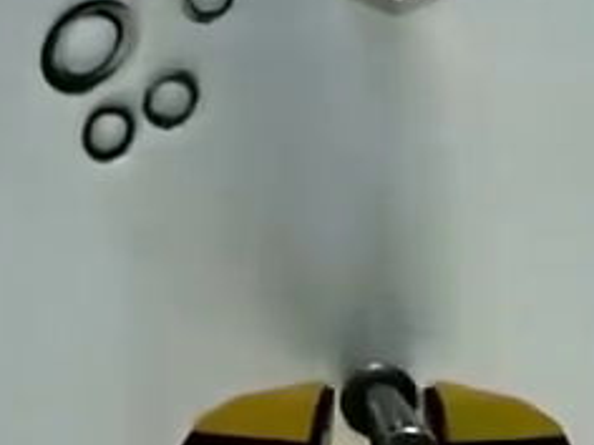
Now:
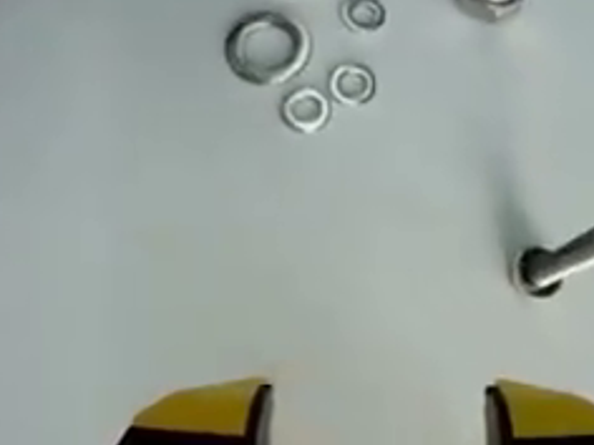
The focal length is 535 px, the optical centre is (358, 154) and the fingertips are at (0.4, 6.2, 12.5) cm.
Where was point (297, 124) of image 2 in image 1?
[97, 148]
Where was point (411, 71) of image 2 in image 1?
[259, 77]
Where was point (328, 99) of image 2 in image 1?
[139, 116]
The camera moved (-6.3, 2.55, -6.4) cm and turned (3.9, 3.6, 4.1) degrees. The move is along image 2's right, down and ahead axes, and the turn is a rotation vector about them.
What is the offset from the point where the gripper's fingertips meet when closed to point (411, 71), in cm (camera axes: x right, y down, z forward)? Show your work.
Same point in image 1: (259, 77)
Lens distortion: small
Without the rotation = (259, 77) rotated by (-3.9, -3.6, -4.1) degrees = (221, 122)
Shift in x = 221 - 411 = -190 px
Pixels from centre = 221 - 358 = -137 px
Depth = (focal length * move right - pixels from centre * move ahead) / shift = (535 * (-6.3) - (-137) * (-6.4)) / (-190) = (-3370.5 - 876.8) / (-190) = -4247.3 / (-190) = 22.4 cm
Right of the camera = (x - centre x) * depth / focal length = (411 - 358) * 22.4 / 535 = 2.2 cm
Down from the camera = (y - centre y) * depth / focal length = (71 - 154) * 22.4 / 535 = -3.5 cm
From the fingertips = (right, down, depth) - fingertips = (2.2, -3.5, 22.4) - (0.4, 6.2, 12.5) = (1.8, -9.7, 9.9) cm
If I closed now, would that point be between the fingertips? no
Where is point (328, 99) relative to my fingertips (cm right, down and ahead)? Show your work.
Same point in image 1: (139, 116)
Lens distortion: noticeable, but triangulation still works here
Without the rotation = (139, 116) rotated by (-3.9, -3.6, -4.1) degrees = (98, 169)
Shift in x = 98 - 328 = -230 px
Pixels from centre = 98 - 358 = -260 px
Depth = (focal length * move right - pixels from centre * move ahead) / shift = (535 * (-6.3) - (-260) * (-6.4)) / (-230) = (-3370.5 - 1664) / (-230) = -5034.5 / (-230) = 21.9 cm
Right of the camera = (x - centre x) * depth / focal length = (328 - 358) * 21.9 / 535 = -1.2 cm
Down from the camera = (y - centre y) * depth / focal length = (99 - 154) * 21.9 / 535 = -2.3 cm
From the fingertips = (right, down, depth) - fingertips = (-1.2, -2.3, 21.9) - (0.4, 6.2, 12.5) = (-1.6, -8.5, 9.4) cm
If I closed now, would that point be between the fingertips? no
